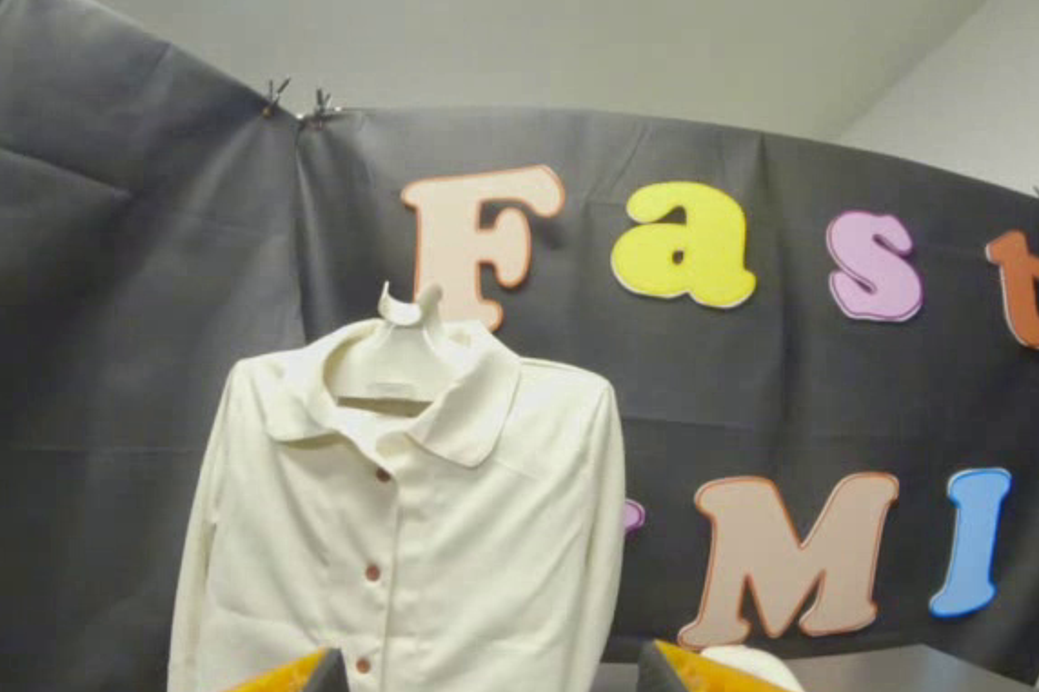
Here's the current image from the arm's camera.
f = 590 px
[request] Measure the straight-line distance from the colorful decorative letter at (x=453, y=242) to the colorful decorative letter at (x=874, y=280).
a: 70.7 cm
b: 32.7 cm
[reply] a
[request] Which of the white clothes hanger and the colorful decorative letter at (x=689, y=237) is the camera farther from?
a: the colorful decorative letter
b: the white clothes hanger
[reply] a
